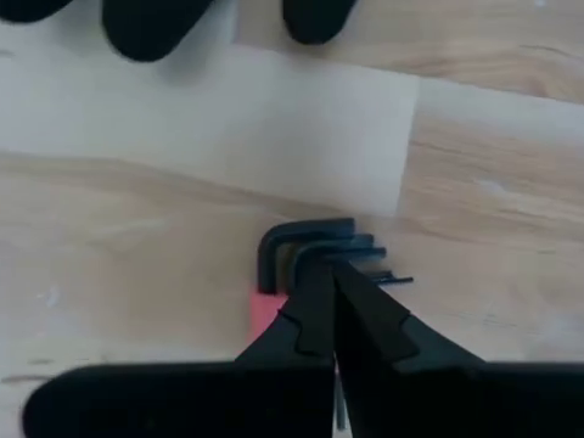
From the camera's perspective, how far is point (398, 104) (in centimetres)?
10.7

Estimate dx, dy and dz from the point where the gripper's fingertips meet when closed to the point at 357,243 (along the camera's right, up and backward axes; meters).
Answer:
(0.005, 0.012, -0.001)

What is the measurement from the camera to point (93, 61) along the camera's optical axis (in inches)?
4.07

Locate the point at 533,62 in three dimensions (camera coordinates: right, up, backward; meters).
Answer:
(0.067, 0.043, -0.106)

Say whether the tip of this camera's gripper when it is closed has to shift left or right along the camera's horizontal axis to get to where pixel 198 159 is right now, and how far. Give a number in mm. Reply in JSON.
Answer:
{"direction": "left", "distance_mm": 38}

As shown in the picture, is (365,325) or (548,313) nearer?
(365,325)

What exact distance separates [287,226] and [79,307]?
2.52 inches

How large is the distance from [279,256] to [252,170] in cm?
2.5

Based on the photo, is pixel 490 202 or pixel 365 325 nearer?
pixel 365 325

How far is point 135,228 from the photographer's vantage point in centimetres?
11.0

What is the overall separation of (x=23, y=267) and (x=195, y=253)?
4.8cm

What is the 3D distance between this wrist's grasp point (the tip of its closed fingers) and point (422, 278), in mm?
26

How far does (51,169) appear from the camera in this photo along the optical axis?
0.107 m

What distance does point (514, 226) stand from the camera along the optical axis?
0.114 m

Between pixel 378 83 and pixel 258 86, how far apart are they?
0.107ft

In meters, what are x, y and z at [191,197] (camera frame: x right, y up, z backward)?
(-0.028, 0.006, -0.109)

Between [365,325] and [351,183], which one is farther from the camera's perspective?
[351,183]

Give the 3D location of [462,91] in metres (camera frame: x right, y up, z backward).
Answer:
(0.047, 0.035, -0.107)

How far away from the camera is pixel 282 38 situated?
104 mm

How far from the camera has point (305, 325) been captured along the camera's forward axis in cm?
7.0

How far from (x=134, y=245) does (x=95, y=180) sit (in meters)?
0.020

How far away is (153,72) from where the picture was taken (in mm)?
104

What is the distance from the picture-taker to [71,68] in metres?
0.104

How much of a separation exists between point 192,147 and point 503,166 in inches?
3.43
